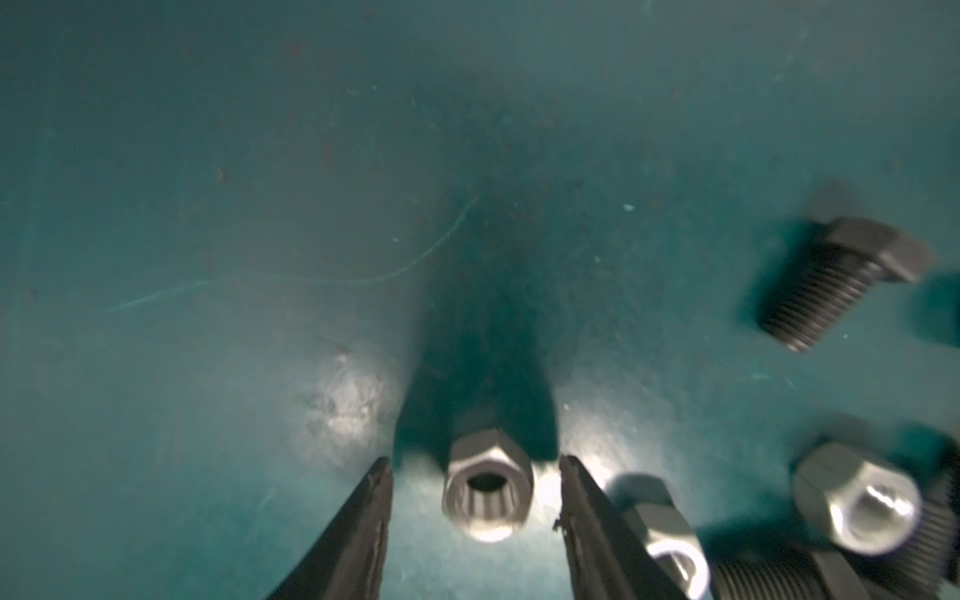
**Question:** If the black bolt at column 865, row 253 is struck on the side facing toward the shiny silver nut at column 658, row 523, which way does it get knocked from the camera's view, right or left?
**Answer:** right

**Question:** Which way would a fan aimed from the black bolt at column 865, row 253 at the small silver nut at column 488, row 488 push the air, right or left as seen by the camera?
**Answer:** left

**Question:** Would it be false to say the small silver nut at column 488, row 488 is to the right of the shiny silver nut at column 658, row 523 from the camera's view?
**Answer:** yes

